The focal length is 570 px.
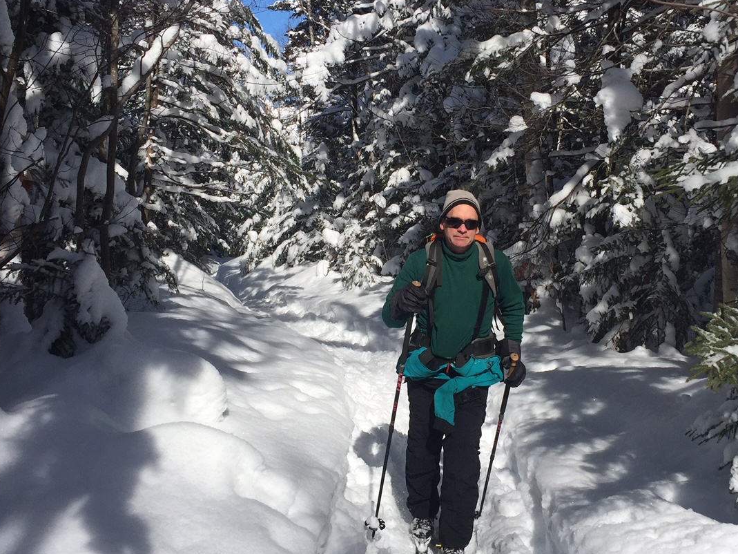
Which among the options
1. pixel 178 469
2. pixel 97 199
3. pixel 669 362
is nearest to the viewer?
pixel 178 469

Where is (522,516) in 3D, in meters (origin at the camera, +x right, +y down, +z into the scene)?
(1.33, 2.04, 4.94)

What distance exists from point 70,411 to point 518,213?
1058 cm

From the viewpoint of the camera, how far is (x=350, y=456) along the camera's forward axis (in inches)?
240

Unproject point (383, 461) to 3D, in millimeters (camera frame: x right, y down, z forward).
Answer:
(171, 1886, 6033)

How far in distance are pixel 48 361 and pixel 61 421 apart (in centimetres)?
171

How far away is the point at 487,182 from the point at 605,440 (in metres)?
6.50

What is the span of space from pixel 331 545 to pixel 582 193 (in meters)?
4.98

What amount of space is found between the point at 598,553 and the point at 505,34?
7.38 metres

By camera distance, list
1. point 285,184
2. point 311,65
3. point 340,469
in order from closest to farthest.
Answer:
1. point 340,469
2. point 285,184
3. point 311,65

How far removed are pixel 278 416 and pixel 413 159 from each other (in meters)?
11.4

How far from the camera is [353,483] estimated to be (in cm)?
554

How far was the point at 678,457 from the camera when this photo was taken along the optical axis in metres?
4.52

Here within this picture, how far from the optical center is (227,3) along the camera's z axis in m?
10.1

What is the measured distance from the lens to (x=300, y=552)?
149 inches

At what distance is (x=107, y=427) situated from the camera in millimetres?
4354

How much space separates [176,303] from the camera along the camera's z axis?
1244 cm

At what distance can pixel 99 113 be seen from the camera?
7247mm

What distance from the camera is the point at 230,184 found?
51.1ft

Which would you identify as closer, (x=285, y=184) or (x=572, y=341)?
(x=572, y=341)

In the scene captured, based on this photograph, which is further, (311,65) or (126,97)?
(311,65)

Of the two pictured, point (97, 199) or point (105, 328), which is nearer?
point (105, 328)

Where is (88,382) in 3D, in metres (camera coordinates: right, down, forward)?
(-2.32, 0.86, 5.09)
